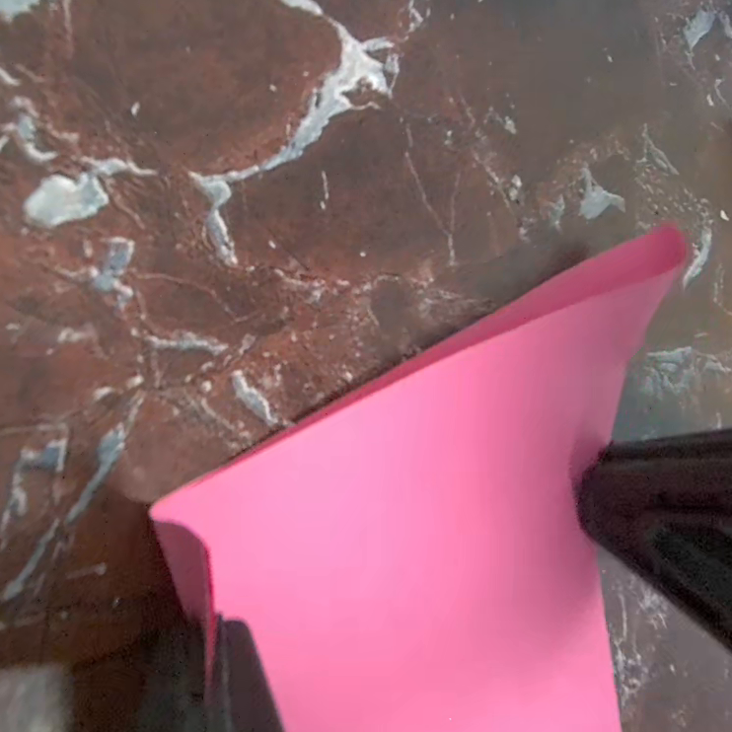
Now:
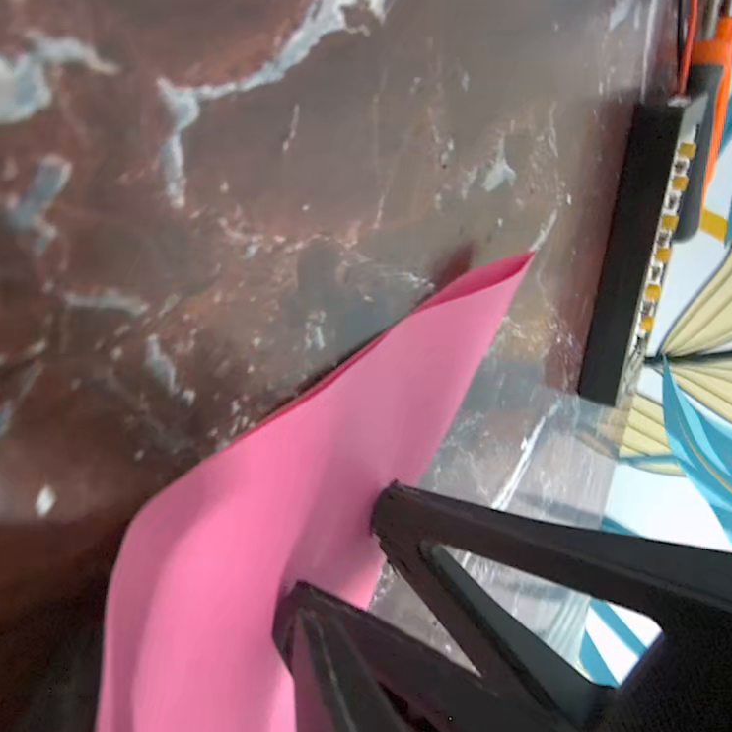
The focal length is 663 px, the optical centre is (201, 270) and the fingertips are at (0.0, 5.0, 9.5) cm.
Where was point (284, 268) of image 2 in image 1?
[357, 308]
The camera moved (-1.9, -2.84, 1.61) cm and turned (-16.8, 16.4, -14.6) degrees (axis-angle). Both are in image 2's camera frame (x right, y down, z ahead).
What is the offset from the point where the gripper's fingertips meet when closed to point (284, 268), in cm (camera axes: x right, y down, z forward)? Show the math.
In image 1: (357, 308)
Lens distortion: small
With the camera's turn undone = (357, 308) rotated by (16.8, -16.4, 14.6) degrees = (177, 127)
Disparity in y = 127 - 268 = -141 px
Pixels from centre = 127 - 270 = -143 px
Depth = (focal length * move down - pixels from centre * move ahead) / disparity = (663 * (-2.84) - (-143) * 1.61) / (-141) = (-1882.92 - (-230.23)) / (-141) = -1652.69 / (-141) = 11.7 cm
Right of the camera = (x - centre x) * depth / focal length = (284 - 201) * 11.7 / 663 = 1.5 cm
Down from the camera = (y - centre y) * depth / focal length = (268 - 270) * 11.7 / 663 = 0.0 cm
Offset = (right, down, depth) - fingertips = (1.5, 0.0, 11.7) - (0.0, 5.0, 9.5) = (1.5, -5.0, 2.2) cm
Between the fingers? no
